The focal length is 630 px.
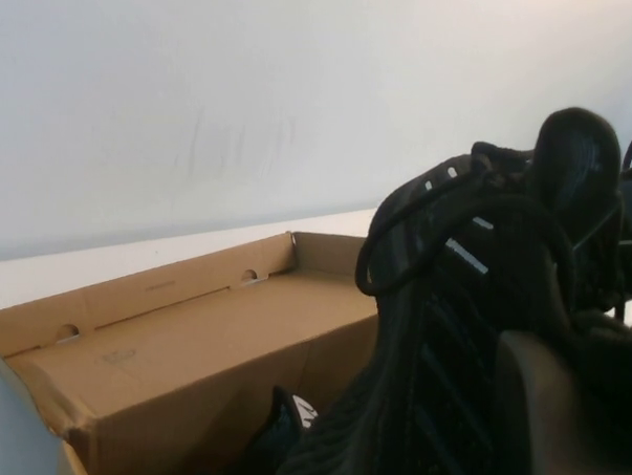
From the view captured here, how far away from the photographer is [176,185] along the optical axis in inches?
28.56

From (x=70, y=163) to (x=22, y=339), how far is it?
0.614ft

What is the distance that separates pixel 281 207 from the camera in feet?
2.688

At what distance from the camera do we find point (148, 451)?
1.419ft

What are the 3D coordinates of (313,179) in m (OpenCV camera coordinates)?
(-0.003, -0.074, 0.818)

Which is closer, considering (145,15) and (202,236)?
(145,15)

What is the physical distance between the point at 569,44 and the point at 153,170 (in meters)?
0.600

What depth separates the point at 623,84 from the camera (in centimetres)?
101.3

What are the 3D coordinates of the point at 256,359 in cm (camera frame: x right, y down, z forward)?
(-4.3, 8.7, 45.4)

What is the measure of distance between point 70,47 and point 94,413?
0.346 meters

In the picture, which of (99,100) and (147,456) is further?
(99,100)

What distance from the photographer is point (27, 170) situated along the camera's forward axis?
63.3 centimetres

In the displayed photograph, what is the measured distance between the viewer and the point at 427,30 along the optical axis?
0.763m

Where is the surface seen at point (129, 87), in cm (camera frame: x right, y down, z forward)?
(-18.3, -14.7, 63.0)

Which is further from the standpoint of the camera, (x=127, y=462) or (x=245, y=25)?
(x=245, y=25)

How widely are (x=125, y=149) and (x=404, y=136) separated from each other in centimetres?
36.7

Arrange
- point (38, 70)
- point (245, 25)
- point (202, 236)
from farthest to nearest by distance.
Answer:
point (202, 236), point (245, 25), point (38, 70)

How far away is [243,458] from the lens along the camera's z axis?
0.444 meters

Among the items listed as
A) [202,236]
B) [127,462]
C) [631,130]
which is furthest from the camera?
[631,130]

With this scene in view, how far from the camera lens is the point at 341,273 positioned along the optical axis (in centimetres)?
66.3

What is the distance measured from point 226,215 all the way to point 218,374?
37.2cm

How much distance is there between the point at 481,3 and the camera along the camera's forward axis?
778 mm

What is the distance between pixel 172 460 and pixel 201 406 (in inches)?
1.96
